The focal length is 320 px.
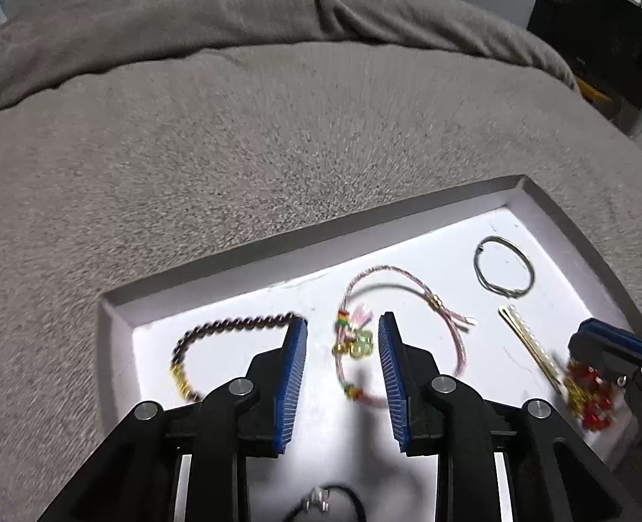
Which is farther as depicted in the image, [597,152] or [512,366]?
[597,152]

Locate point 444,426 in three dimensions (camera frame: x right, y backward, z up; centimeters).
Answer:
(3.0, -6.8, -4.1)

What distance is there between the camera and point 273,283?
17.6cm

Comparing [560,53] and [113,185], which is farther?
[560,53]

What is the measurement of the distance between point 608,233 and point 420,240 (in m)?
0.227

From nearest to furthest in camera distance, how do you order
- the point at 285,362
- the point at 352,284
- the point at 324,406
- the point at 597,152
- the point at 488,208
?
the point at 285,362
the point at 324,406
the point at 352,284
the point at 488,208
the point at 597,152

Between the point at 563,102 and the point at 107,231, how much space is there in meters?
0.747

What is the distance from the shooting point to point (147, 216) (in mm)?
204

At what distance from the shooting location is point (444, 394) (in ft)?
0.244

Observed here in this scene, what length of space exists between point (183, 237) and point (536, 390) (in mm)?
237

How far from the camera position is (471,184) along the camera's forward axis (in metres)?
0.190

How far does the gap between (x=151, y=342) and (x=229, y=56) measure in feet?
1.362

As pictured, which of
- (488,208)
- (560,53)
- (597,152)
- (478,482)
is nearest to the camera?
(478,482)

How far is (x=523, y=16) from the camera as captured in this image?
1053mm

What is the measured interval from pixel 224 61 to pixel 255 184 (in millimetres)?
277

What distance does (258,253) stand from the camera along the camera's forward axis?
0.522ft

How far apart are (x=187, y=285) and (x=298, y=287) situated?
0.061 meters

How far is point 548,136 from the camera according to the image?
1.092 feet

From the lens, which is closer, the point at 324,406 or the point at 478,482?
the point at 478,482

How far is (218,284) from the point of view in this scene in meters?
0.161

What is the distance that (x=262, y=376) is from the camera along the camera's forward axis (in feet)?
0.296

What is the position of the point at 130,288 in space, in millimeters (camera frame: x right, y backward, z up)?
(-95, -140, -15)

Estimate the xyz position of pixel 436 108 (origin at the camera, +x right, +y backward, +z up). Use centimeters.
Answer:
(13.4, -32.7, 17.8)
